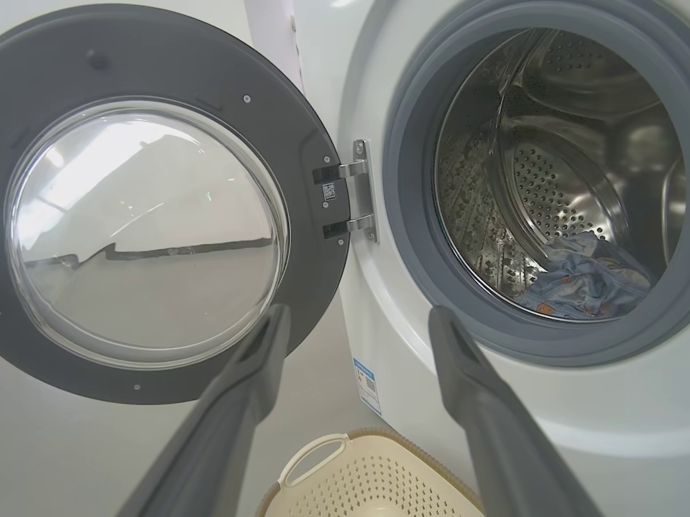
Along the camera's viewing axis, pixel (612, 105) is 21 inches out.
Pixel (355, 154) lies at roughly 19 inches from the camera.
Along the camera's viewing axis, pixel (93, 327) is 16 inches out.
The distance between the camera and pixel (98, 368) comes out to 17 inches.
From the camera's viewpoint, the closer of pixel (356, 474) and pixel (164, 234) is pixel (164, 234).
The straight-line distance between pixel (612, 105) and pixel (356, 474) is 27 inches.
Along the camera's viewing axis, pixel (245, 236) is 17 inches out.
